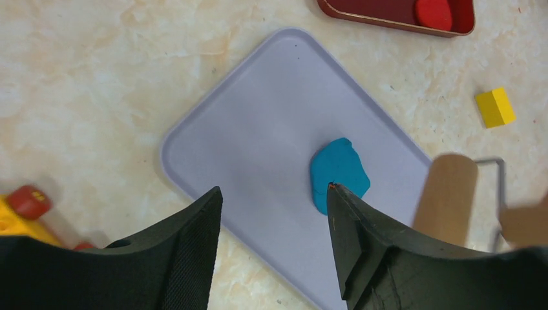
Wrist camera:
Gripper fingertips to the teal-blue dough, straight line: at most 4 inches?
nope
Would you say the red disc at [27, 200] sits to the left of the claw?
yep
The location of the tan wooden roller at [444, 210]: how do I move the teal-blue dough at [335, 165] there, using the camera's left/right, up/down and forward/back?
1.8 inches right, 1.0 inches down, 4.9 inches back
